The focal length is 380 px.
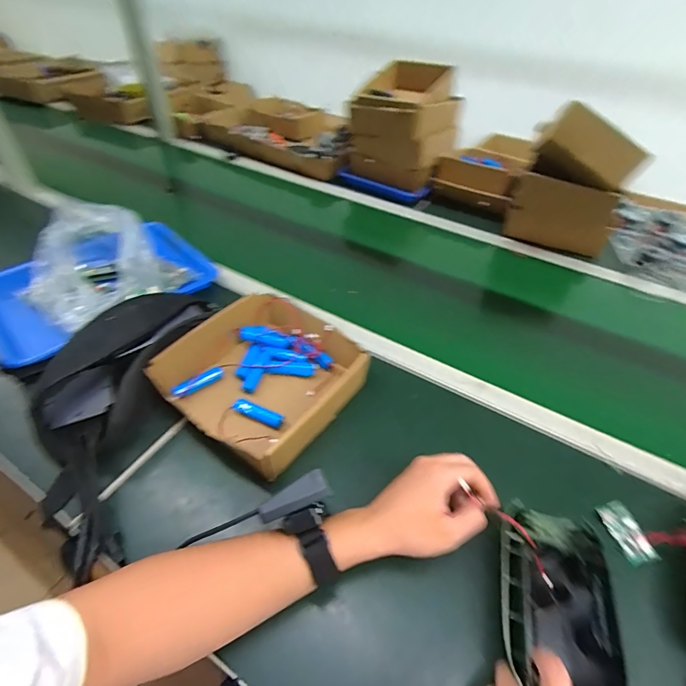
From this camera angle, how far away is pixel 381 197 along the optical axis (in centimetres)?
99.5

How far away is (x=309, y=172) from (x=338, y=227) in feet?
0.583

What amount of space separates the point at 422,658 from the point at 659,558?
0.878 feet

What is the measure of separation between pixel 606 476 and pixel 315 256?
786mm

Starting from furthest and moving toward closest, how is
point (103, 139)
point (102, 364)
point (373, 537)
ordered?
point (103, 139)
point (102, 364)
point (373, 537)

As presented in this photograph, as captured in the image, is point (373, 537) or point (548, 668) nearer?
point (548, 668)

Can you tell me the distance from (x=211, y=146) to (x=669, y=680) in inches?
56.12

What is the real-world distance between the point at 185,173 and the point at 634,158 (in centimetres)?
128.2

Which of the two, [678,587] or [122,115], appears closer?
[678,587]

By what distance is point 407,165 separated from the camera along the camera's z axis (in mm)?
950

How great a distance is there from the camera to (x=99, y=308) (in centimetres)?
57.4

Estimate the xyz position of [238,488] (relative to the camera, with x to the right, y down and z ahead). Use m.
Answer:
(-0.121, 0.168, 0.443)

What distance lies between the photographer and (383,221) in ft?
3.428

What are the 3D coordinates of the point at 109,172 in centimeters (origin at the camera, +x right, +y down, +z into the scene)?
(-68.6, -50.1, 112.4)

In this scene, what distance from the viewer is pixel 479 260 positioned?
3.141ft

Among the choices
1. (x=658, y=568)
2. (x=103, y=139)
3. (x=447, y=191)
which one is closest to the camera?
(x=658, y=568)

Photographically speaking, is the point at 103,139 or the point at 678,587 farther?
the point at 103,139

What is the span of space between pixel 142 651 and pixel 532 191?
0.942 m

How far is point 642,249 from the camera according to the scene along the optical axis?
81.5 centimetres

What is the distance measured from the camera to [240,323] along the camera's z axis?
0.570 meters

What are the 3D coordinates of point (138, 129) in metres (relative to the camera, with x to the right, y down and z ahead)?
(-0.686, -0.717, 1.283)

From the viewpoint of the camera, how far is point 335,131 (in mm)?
1257

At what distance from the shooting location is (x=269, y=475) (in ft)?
1.424
